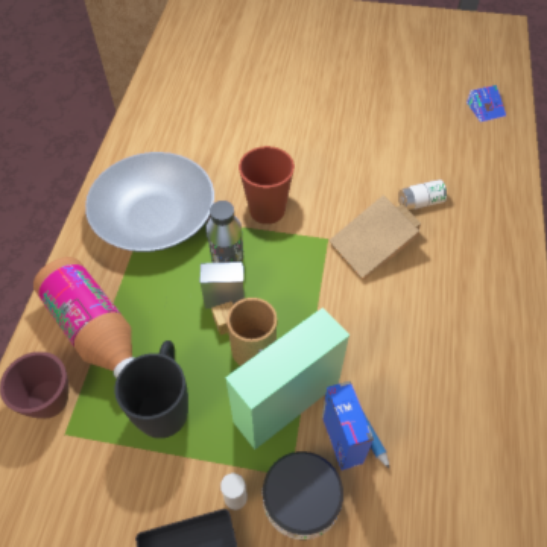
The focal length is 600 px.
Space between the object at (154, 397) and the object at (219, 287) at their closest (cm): 8
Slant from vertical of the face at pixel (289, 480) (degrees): 90
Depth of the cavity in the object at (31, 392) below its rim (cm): 5
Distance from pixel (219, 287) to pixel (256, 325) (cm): 7
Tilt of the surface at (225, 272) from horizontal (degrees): 1
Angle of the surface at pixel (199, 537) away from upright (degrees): 90
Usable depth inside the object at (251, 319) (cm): 7
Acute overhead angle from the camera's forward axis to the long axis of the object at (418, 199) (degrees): 74
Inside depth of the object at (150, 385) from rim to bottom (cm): 8
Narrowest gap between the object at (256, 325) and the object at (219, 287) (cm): 3
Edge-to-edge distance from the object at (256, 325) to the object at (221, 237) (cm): 9
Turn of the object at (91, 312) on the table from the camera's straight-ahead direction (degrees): 39
